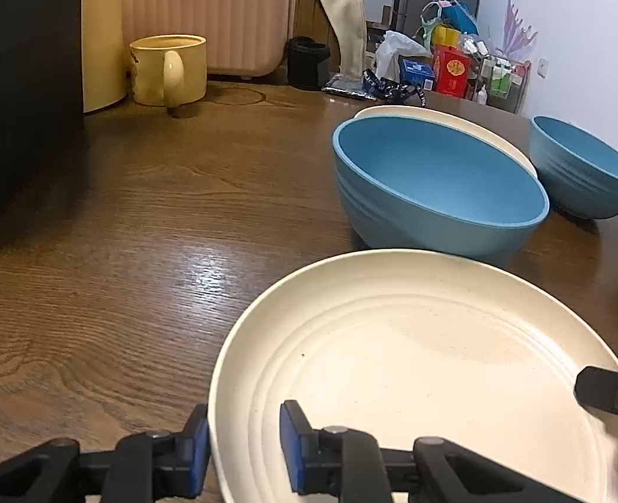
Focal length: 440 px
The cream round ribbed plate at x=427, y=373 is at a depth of 19.8cm.
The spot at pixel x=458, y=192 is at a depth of 32.7cm.
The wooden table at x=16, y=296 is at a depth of 23.1cm.
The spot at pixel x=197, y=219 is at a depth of 31.6cm.
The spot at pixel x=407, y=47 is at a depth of 215.5cm.
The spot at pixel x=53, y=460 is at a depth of 7.2cm.
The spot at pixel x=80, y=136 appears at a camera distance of 42.1cm.
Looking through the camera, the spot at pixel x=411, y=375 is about 19.7cm away.
